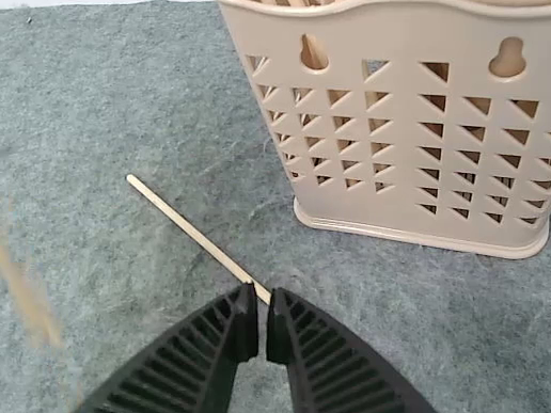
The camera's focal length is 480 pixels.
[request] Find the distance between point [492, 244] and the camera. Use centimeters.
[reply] 25.6 cm
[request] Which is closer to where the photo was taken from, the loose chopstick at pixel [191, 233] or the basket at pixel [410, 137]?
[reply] The basket
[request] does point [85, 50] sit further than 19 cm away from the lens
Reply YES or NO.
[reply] YES
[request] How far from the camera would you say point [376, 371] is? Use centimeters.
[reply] 9.5 cm
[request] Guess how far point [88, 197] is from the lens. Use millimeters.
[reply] 360 mm
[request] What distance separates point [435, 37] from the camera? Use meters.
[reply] 0.158 m
